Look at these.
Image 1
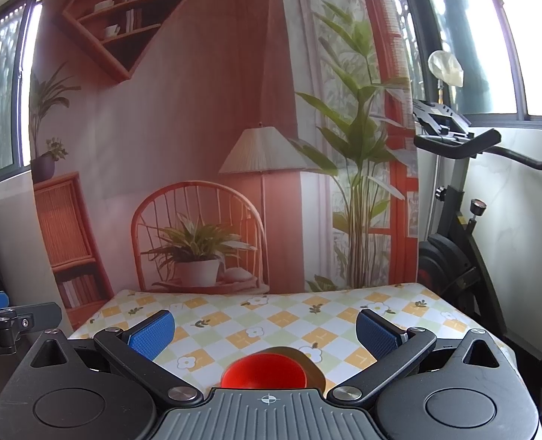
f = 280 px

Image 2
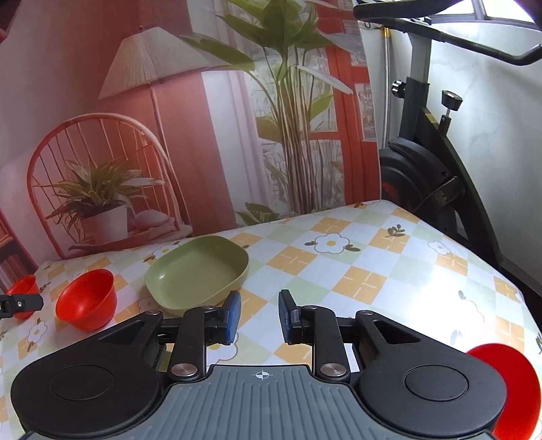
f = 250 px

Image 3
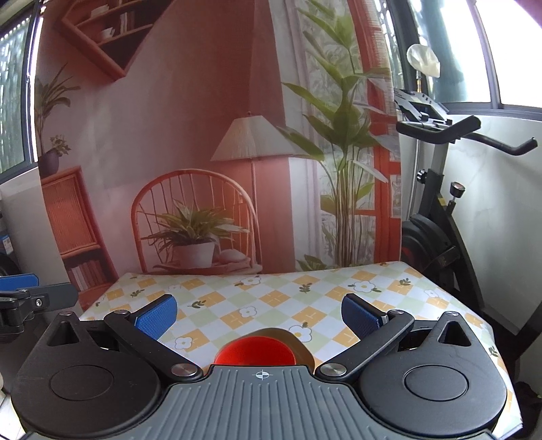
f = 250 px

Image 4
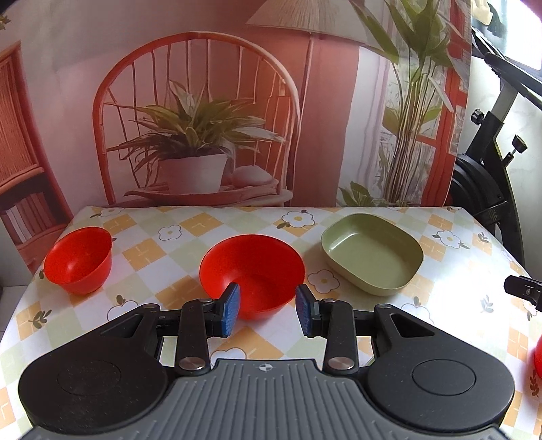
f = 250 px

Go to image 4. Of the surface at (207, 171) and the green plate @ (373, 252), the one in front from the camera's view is the green plate @ (373, 252).
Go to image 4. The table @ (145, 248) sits 368 mm from the camera.
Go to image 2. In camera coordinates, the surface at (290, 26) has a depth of 411 mm.
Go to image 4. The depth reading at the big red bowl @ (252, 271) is 330 mm.
